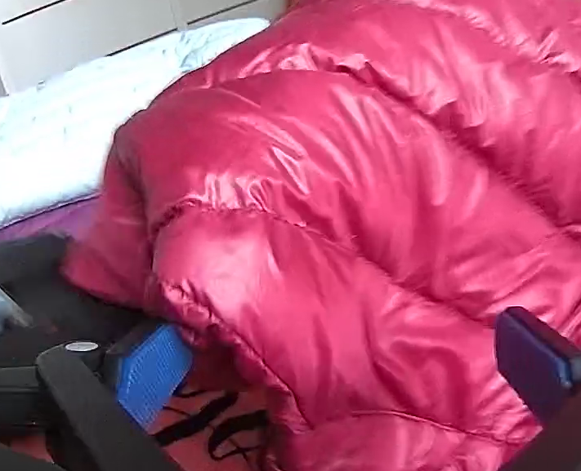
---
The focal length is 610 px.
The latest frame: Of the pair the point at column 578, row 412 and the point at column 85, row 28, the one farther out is the point at column 85, row 28.
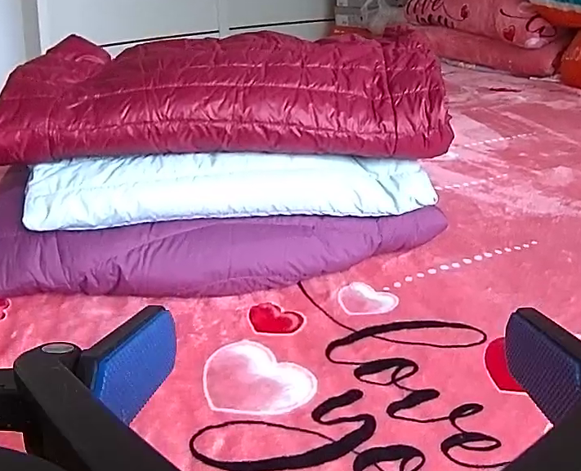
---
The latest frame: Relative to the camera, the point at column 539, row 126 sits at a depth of one hundred thirteen centimetres.
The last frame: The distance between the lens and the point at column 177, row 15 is two hundred fifty-two centimetres.
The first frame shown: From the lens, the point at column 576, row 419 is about seven centimetres away.
